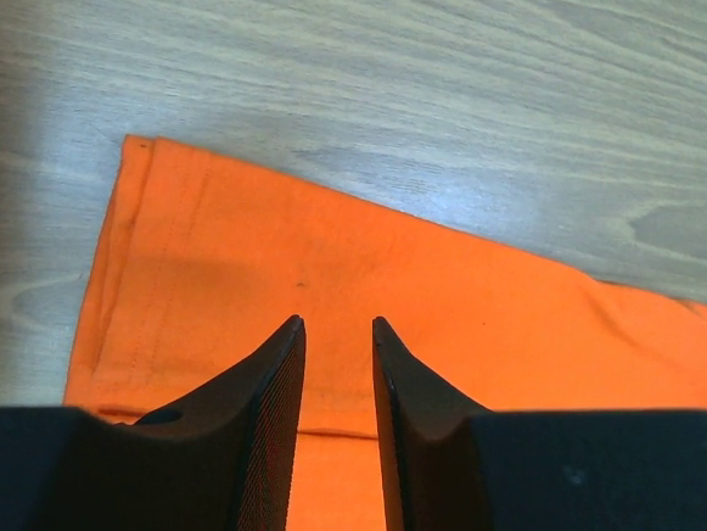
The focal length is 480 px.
- At what distance from the camera does point (41, 137) appear?
- 17.9 cm
- Depth reading at point (314, 270)?
- 21.2 cm
- What's the length of the vector from point (609, 286) to point (600, 375)?
- 5.7 cm
- What's the as-the-crow-flies distance from point (578, 207) to point (411, 121)?
- 10.6 cm
- Which one is farther, camera-wise: point (600, 375) or point (411, 121)?
- point (600, 375)
